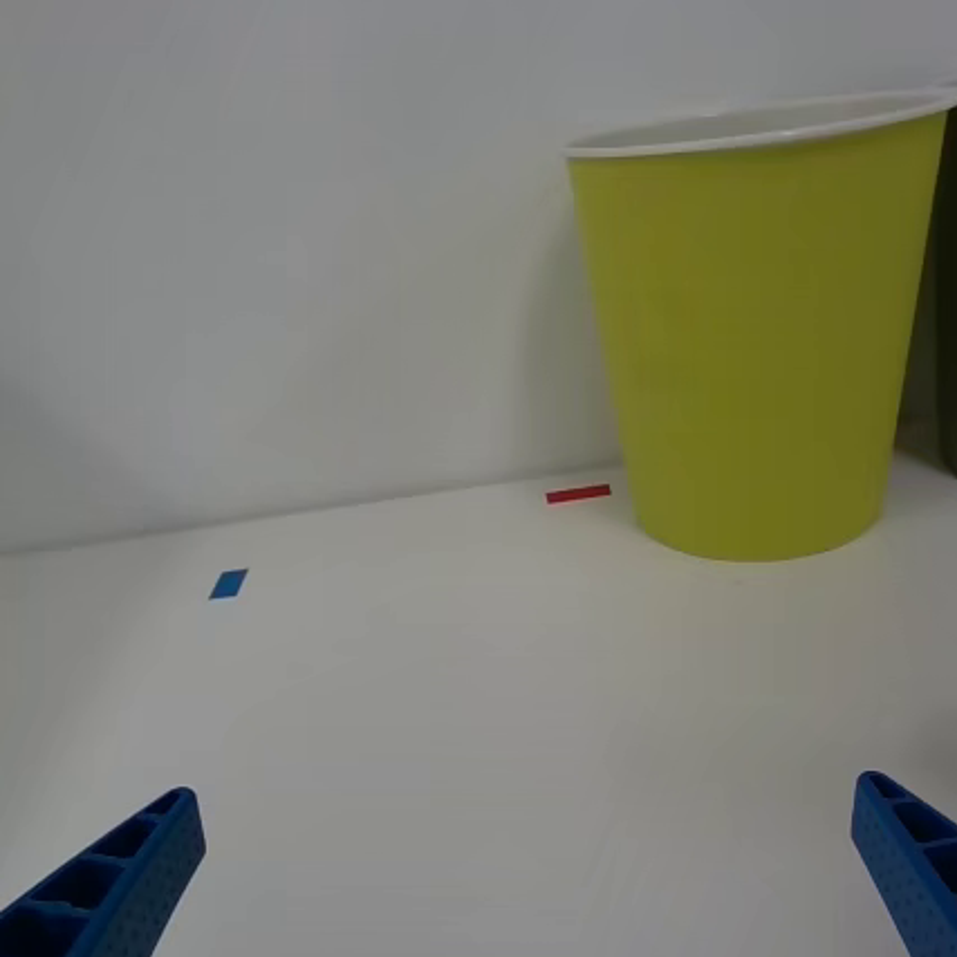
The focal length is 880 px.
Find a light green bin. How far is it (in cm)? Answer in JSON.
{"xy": [760, 350], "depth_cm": 44.4}
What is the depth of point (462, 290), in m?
0.601
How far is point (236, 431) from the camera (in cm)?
64.6
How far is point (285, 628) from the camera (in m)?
0.525
